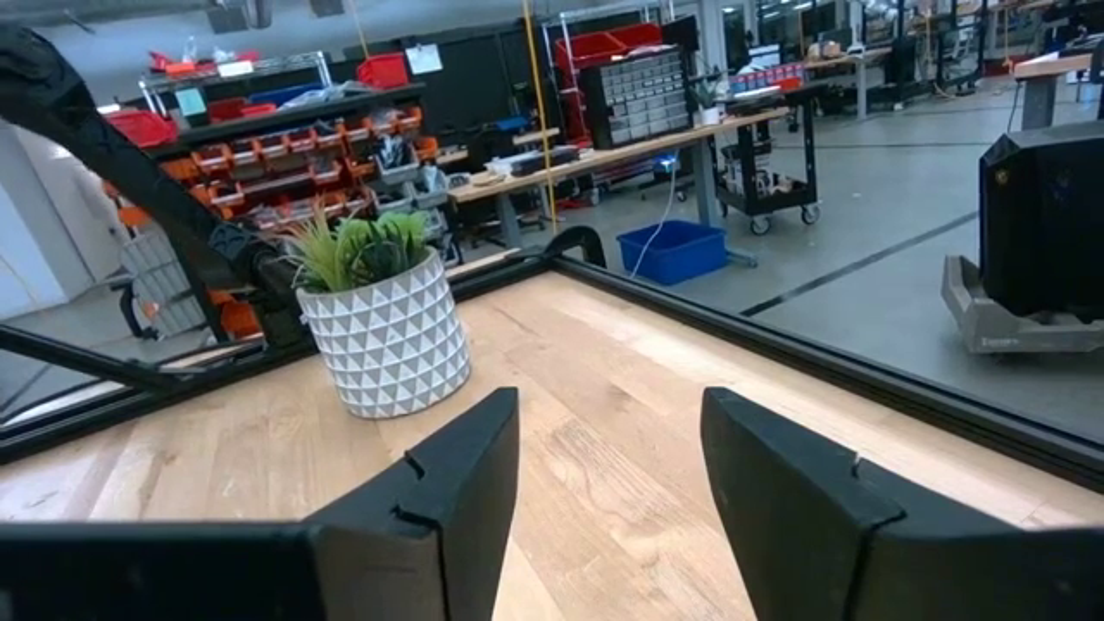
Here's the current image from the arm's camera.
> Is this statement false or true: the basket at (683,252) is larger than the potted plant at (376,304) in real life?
true
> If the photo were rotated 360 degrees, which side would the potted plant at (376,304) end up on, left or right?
left
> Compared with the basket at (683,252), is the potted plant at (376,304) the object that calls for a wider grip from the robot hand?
no
